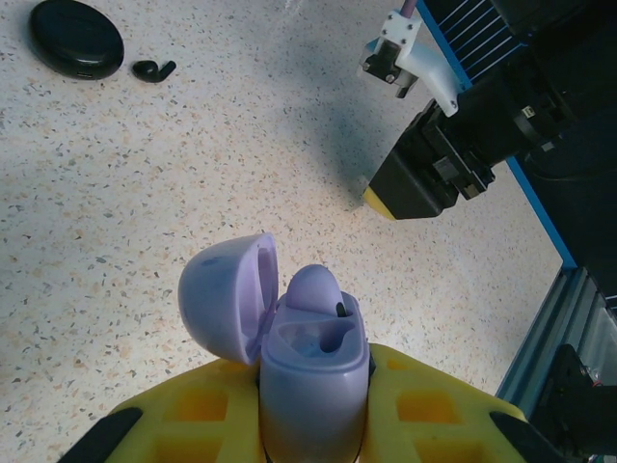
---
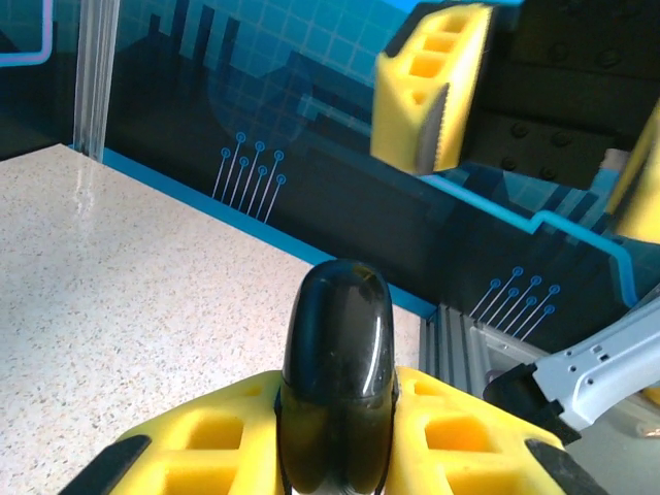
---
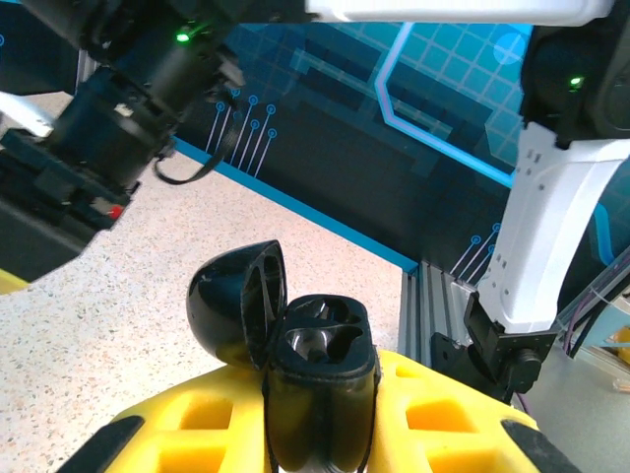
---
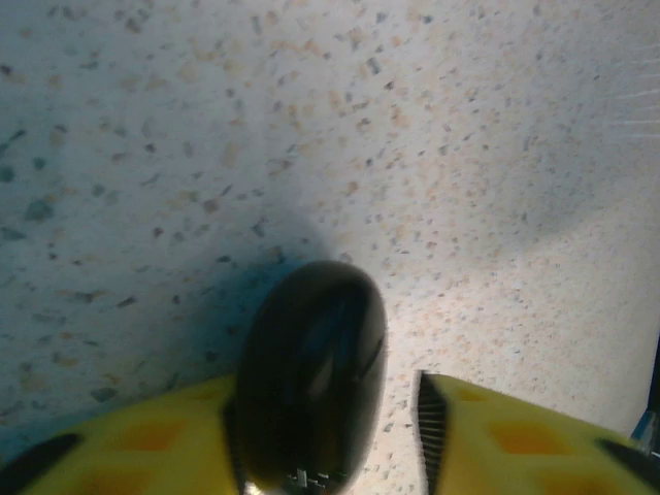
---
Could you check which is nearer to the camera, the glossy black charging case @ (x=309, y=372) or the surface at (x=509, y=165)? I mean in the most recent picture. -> the glossy black charging case @ (x=309, y=372)
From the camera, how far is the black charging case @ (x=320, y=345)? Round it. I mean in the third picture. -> about 8 centimetres
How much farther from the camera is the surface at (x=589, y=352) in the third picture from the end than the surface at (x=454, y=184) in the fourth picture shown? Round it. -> 25 centimetres
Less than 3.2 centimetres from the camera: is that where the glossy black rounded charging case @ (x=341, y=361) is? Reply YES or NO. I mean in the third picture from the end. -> NO
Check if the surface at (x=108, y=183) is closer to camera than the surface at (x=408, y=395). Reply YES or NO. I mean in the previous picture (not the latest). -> NO
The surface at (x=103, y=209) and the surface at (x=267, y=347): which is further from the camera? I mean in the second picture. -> the surface at (x=103, y=209)
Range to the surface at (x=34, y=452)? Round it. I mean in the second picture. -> about 33 centimetres
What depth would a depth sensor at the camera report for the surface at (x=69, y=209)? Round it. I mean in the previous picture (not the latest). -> about 21 centimetres
